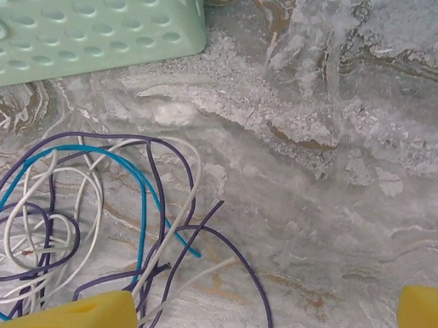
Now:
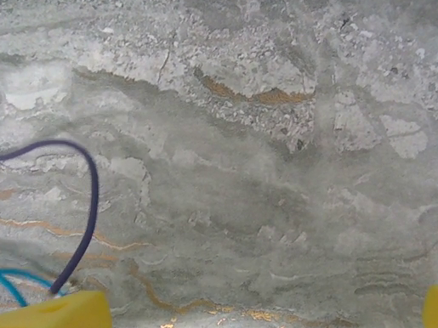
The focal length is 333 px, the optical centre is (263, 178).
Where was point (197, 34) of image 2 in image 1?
[273, 102]
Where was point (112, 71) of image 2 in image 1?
[219, 114]
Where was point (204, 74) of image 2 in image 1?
[272, 124]
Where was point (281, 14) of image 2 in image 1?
[324, 99]
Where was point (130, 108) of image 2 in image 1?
[224, 136]
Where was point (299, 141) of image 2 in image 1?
[322, 173]
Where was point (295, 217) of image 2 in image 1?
[311, 219]
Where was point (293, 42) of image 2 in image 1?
[329, 116]
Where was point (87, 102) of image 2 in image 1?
[200, 128]
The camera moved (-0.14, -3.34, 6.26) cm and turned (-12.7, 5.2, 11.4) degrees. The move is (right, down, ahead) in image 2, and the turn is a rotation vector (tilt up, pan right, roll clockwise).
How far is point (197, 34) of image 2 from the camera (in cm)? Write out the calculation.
In image 1: (273, 102)
Lens distortion: small
Corrected for the turn = (273, 102) rotated by (12.7, -5.2, -11.4) degrees = (218, 21)
Shift in x = 218 - 197 = 21 px
Pixels from centre = 218 - 263 = -45 px
Depth = (focal length * move right - pixels from centre * move ahead) / shift = (333 * (-0.14) - (-45) * 6.26) / 21 = (-46.62 - (-281.7)) / 21 = 235.08 / 21 = 11.2 cm
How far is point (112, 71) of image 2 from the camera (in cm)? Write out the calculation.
In image 1: (219, 114)
Lens distortion: small
Corrected for the turn = (219, 114) rotated by (12.7, -5.2, -11.4) degrees = (163, 45)
Shift in x = 163 - 112 = 51 px
Pixels from centre = 163 - 263 = -100 px
Depth = (focal length * move right - pixels from centre * move ahead) / shift = (333 * (-0.14) - (-100) * 6.26) / 51 = (-46.62 - (-626)) / 51 = 579.38 / 51 = 11.4 cm
